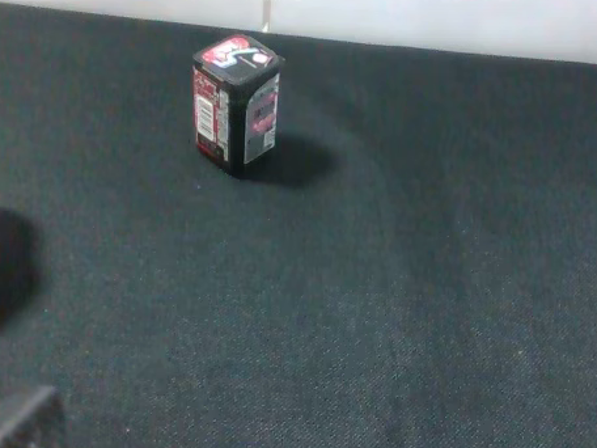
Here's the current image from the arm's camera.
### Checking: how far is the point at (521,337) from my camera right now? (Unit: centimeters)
The camera is 46.7cm from the point at (521,337).

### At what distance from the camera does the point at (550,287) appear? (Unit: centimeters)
Its depth is about 49.5cm.

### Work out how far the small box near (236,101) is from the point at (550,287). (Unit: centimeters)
22.8cm or so.

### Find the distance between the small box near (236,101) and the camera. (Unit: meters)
I'd estimate 0.492m.

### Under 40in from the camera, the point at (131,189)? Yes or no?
yes

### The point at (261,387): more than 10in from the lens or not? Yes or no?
yes

